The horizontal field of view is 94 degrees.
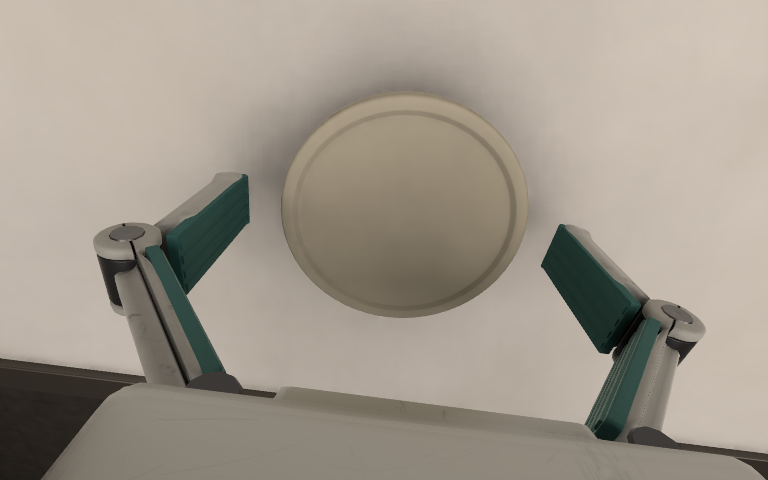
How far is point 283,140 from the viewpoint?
19.0 cm

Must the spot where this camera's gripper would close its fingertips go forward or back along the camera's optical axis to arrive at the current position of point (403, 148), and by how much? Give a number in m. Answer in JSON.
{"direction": "back", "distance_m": 0.039}

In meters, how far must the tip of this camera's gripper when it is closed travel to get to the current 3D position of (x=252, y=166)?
0.090

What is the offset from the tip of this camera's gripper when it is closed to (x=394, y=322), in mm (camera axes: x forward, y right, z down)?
(78, -2, 66)

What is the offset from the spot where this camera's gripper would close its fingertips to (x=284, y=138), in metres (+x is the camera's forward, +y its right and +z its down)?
(0.017, -0.061, -0.045)

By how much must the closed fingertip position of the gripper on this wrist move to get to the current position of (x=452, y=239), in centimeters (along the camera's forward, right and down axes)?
(-2.0, 2.0, 0.9)

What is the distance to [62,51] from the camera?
172 mm

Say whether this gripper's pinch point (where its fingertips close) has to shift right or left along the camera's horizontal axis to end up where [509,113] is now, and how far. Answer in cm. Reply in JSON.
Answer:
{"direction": "right", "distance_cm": 5.4}

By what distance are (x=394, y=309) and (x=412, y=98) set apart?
0.307ft

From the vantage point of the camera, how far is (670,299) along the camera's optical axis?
0.234 metres

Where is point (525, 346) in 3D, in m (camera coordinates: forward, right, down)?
(0.258, 0.101, 0.076)

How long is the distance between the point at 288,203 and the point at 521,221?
93 millimetres

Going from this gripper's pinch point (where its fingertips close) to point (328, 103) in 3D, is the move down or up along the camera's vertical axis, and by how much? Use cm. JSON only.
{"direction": "up", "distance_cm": 5.9}

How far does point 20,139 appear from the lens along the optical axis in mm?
193

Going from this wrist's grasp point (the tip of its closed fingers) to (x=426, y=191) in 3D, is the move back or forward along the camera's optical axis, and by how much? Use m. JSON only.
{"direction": "back", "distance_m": 0.031}

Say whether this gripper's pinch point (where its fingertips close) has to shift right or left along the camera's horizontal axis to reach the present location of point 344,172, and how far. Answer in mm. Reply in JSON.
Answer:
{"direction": "left", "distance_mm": 24}

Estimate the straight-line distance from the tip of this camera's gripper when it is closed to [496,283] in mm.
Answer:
94

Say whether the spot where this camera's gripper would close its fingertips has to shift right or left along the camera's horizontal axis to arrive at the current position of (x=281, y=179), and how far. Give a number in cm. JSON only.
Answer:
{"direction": "left", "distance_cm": 6.6}

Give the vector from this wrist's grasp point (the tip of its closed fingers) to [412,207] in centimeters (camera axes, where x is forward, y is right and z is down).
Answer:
(-2.7, 0.3, -0.4)

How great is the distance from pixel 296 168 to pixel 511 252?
0.308 ft
